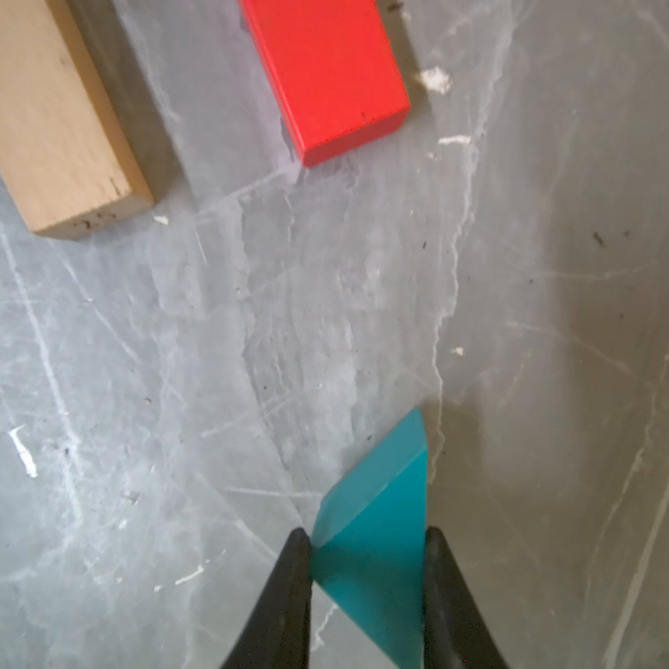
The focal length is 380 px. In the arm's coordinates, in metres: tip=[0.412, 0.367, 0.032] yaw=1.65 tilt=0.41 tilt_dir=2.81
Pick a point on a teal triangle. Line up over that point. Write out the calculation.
Teal triangle: pixel (367, 539)
Spot straight below the gripper: (340, 501)
Offset right in the image ≈ 0.001 m
Offset up in the image ≈ 0.009 m, ignoring height (the point only appears below the landing spot because of the viewpoint)
Image right, in the arm's axes = (cos(yaw), sin(yaw)) = (cos(1.65), sin(1.65)) = (-0.079, 0.997)
Image up, in the arm's axes = (-sin(yaw), cos(yaw)) = (-0.997, -0.079)
Move = offset right · image right + offset up · image up = 0.001 · (-0.079, 0.997) + 0.009 · (-0.997, -0.079) = (-0.009, 0.000) m
Goal = tip + move = (0.412, 0.367) + (-0.009, 0.000) = (0.403, 0.367) m
Distance to move = √((-0.009)² + 0.000²) = 0.009 m
Already lined up (within 0.02 m)? 0.009 < 0.02, so yes
